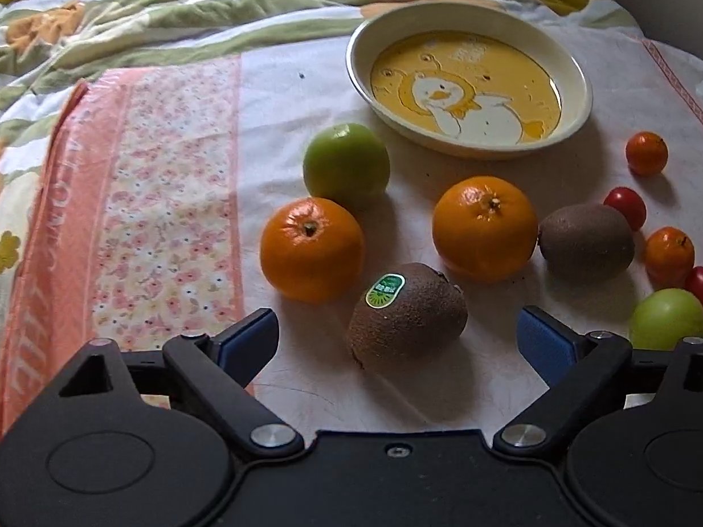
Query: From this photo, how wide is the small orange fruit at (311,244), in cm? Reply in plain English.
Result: The small orange fruit at (311,244) is roughly 5.5 cm across.
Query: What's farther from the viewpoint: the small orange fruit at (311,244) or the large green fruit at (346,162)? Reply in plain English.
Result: Of the two, the small orange fruit at (311,244) and the large green fruit at (346,162), the farther is the large green fruit.
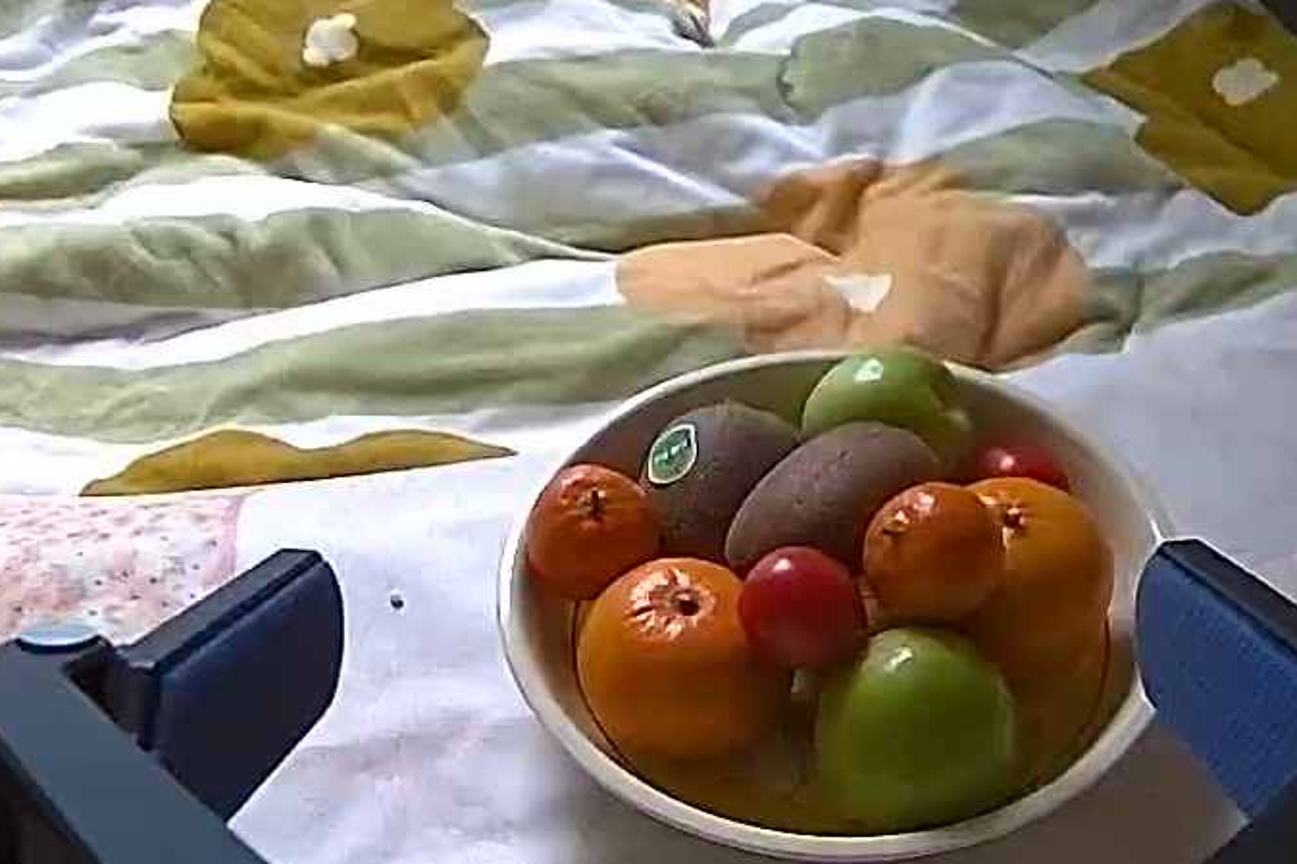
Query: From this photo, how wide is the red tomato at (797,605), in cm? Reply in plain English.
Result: The red tomato at (797,605) is roughly 3.2 cm across.
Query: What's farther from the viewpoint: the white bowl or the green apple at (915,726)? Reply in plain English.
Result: Of the two, the white bowl and the green apple at (915,726), the farther is the white bowl.
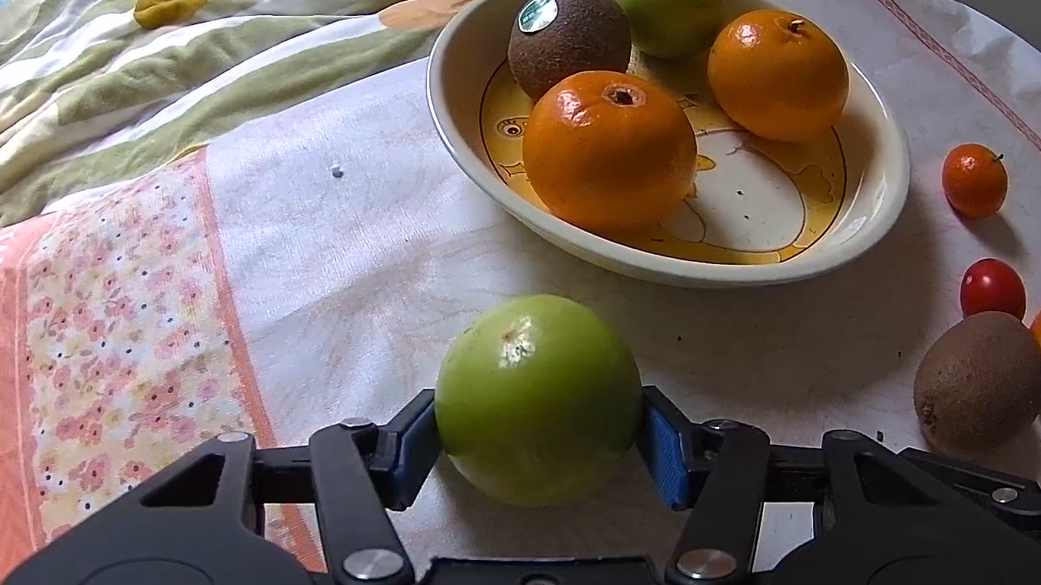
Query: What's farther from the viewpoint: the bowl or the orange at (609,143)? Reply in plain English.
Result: Of the two, the bowl and the orange at (609,143), the farther is the bowl.
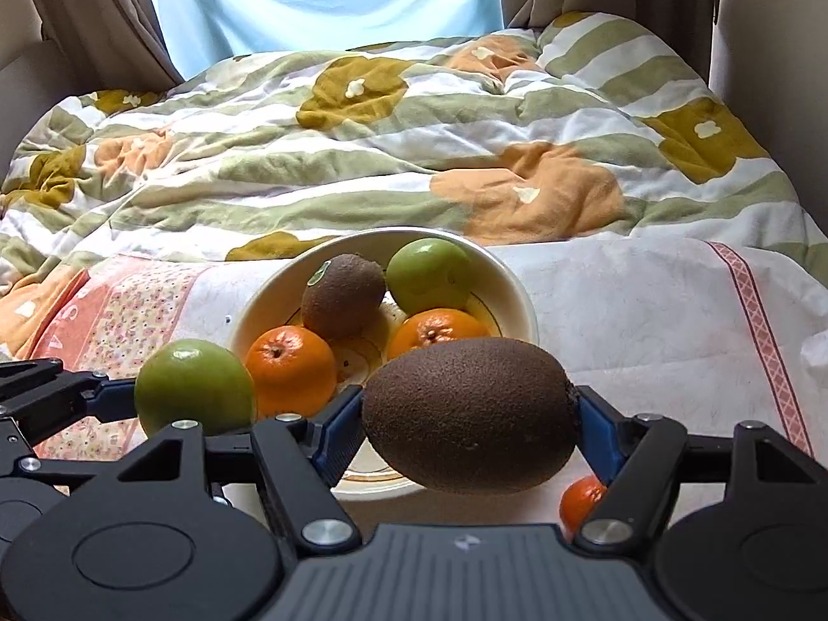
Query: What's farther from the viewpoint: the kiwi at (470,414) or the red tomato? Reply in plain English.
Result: Of the two, the kiwi at (470,414) and the red tomato, the farther is the red tomato.
